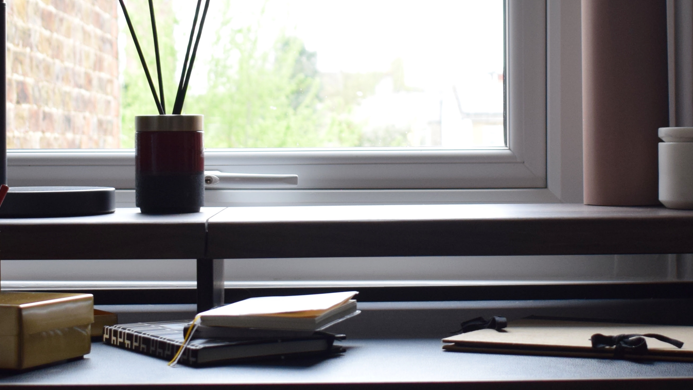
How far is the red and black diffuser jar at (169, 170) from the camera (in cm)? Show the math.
Endpoints: (169, 114), (169, 213)
Physical size ≈ 13.5 cm
Size in the image = 213 − 114 = 99 px
Focal length ≈ 900 px
Distance = focal length × physical size ÷ size in the image = 900 × 13.5 ÷ 99 = 122.7 cm
